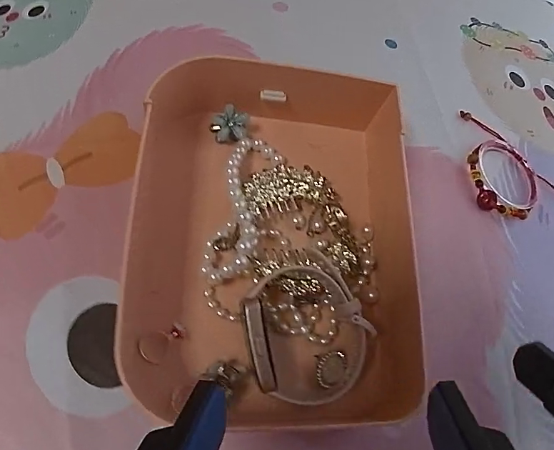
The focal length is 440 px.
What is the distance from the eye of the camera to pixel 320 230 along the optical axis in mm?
239

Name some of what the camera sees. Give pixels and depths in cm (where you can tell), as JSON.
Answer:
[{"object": "pink-strapped watch", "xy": [262, 341], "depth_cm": 19.7}, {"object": "red beaded bracelet", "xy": [504, 176]}, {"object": "pearl necklace", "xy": [237, 206]}, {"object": "peach tray", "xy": [411, 263], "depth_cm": 19.4}, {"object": "blue flower clip", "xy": [231, 124], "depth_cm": 24.3}]

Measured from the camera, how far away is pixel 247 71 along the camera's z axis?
0.226 m

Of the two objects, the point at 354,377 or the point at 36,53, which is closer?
the point at 354,377

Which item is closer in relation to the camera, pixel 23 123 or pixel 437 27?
pixel 23 123

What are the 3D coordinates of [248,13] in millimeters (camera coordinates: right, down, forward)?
(-25, -159, 304)

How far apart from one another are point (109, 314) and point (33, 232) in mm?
64

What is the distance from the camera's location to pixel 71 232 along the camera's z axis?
0.712ft

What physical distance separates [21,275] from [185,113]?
0.408 feet

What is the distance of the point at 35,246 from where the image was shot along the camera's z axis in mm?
210

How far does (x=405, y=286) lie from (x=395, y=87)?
11.2cm

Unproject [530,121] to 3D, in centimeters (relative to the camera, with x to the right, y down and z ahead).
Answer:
(21.4, -9.4, 32.5)

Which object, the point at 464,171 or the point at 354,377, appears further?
the point at 464,171

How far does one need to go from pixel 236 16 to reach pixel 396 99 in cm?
14.7

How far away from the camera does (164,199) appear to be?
0.217 meters

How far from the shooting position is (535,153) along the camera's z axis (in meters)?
0.309

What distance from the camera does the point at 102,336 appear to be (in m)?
0.200

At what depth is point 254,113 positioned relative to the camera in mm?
259
